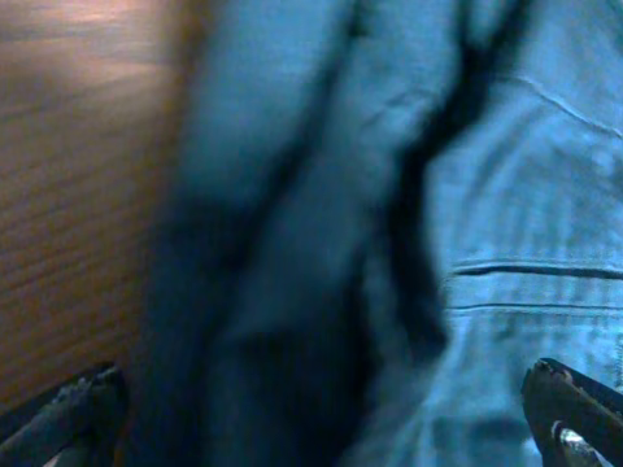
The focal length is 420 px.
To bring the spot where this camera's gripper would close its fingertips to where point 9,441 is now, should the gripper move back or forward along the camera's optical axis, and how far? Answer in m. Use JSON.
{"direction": "back", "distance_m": 0.032}

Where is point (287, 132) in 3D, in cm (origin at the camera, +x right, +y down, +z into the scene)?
(-0.7, -2.8, 11.9)

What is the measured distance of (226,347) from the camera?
0.109 m

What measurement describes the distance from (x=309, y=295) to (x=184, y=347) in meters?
0.036

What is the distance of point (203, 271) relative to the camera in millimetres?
108

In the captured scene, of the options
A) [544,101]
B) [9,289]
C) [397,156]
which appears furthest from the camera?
[544,101]

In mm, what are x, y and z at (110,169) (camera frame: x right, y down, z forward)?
(-46, -15, 99)

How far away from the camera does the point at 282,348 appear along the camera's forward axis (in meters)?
0.115

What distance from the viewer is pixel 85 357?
97 millimetres

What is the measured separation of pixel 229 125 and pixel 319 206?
34 mm

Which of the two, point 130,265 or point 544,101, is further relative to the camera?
point 544,101

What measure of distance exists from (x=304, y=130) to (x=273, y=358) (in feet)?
0.211

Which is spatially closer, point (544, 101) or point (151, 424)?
point (151, 424)

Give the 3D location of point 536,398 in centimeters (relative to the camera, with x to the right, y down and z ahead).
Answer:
(4.9, 3.6, 9.0)

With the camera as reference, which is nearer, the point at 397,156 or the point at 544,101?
the point at 397,156

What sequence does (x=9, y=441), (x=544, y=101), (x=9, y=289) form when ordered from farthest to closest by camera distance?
(x=544, y=101) → (x=9, y=289) → (x=9, y=441)

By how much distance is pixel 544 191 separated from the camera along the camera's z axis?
0.583 feet

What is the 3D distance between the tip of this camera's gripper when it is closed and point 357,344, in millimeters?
35

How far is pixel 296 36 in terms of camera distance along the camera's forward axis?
120 mm

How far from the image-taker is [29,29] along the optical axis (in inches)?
3.56

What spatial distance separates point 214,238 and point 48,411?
5.2cm

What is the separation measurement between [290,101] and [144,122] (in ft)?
0.129

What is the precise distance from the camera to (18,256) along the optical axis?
9.0cm

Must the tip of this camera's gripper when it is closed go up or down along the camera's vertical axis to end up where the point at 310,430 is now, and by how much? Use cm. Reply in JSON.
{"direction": "down", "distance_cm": 2.1}

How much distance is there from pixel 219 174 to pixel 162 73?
2.8 centimetres

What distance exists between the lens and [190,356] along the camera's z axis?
10.6 centimetres

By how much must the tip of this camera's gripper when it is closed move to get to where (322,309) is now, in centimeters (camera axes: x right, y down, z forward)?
(0.1, -1.2, 2.7)
